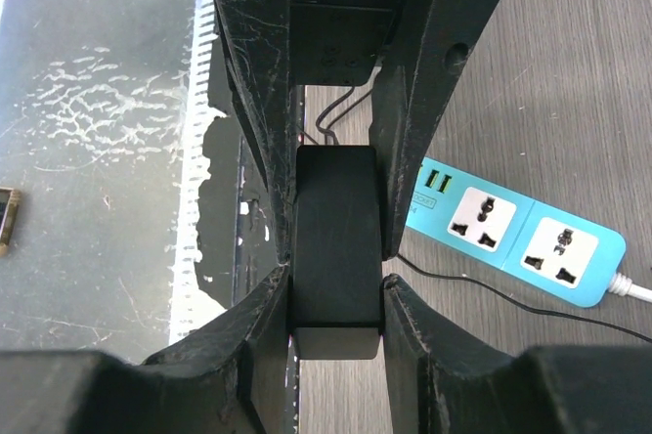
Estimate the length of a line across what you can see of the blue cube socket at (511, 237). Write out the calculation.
Actual span ≈ 4.7 cm
Edges: (499, 268), (528, 197)
Span in pixels = √((528 − 499)² + (268 − 197)²) = 77 px
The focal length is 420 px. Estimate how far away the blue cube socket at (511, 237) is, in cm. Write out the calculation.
Depth = focal length × actual span / span in pixels = 420 × 4.7 / 77 = 25.6 cm
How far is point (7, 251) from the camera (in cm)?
47.9
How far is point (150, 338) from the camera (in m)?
0.384
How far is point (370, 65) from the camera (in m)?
0.172
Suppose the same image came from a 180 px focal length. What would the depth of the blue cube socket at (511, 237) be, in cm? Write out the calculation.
Depth = focal length × actual span / span in pixels = 180 × 4.7 / 77 = 11.0 cm
